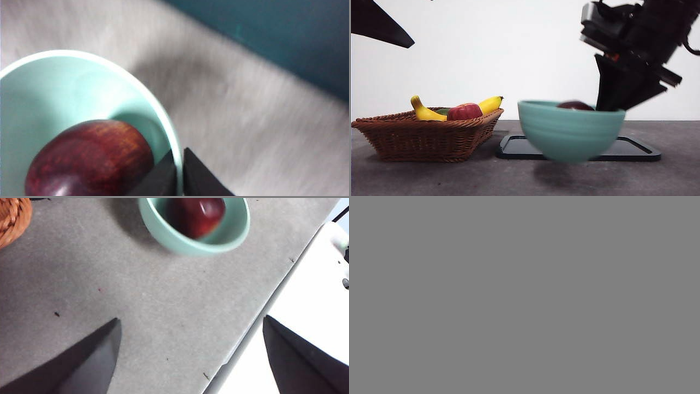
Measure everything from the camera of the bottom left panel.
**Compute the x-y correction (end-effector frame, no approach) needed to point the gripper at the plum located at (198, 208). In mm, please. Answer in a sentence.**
Getting the TCP in line with the plum located at (198, 208) takes 4 mm to the right and 19 mm up.

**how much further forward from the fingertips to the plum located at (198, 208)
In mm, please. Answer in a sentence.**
Along the tool axis, the plum located at (198, 208) sits beyond the tool tip by 181 mm.

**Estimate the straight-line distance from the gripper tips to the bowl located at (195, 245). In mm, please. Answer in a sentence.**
The Euclidean distance from the gripper fingertips to the bowl located at (195, 245) is 153 mm.

